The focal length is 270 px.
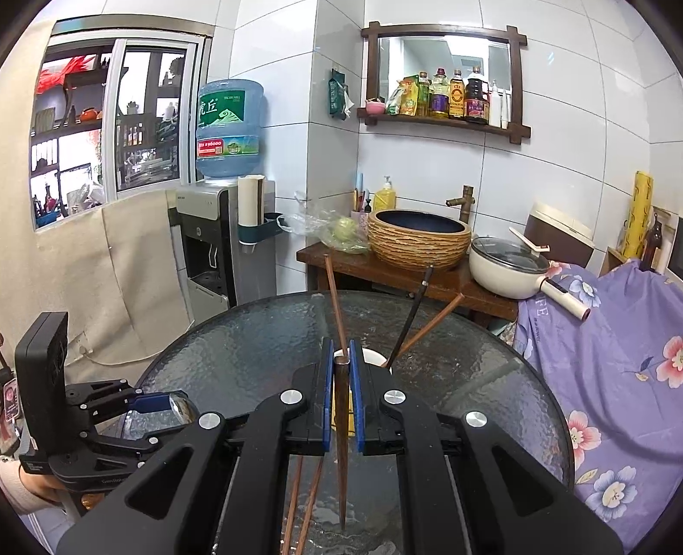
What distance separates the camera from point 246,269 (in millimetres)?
1005

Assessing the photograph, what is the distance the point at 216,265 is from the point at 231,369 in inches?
24.94

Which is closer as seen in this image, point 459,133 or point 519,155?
point 519,155

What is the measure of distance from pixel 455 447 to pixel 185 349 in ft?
1.77

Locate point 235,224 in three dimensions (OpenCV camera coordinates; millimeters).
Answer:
(-376, -188, 883)

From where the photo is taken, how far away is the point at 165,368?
406 millimetres

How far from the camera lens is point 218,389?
38.5 cm

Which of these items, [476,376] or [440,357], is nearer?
[476,376]

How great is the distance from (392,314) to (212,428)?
59.6 cm

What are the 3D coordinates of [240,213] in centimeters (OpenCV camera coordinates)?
(-34.6, -22.1, 85.0)

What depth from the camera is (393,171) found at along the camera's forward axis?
1.16 m

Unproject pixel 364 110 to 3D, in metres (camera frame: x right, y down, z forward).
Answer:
(0.105, -0.762, 1.042)

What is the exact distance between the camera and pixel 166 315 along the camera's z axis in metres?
1.03

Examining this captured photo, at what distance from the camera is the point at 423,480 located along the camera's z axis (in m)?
0.05

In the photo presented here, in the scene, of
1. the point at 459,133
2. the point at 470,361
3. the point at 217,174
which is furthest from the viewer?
the point at 459,133

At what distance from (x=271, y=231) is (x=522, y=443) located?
951 millimetres

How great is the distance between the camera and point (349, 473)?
276mm

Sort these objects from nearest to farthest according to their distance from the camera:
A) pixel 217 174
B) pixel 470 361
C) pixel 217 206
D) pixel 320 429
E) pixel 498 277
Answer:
pixel 320 429, pixel 470 361, pixel 498 277, pixel 217 206, pixel 217 174

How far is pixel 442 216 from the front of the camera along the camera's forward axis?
105.0 cm

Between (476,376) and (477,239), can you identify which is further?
(477,239)

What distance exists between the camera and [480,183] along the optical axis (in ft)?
3.22

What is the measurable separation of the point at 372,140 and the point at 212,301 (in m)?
1.03

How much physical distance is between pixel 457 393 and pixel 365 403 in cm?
40.9
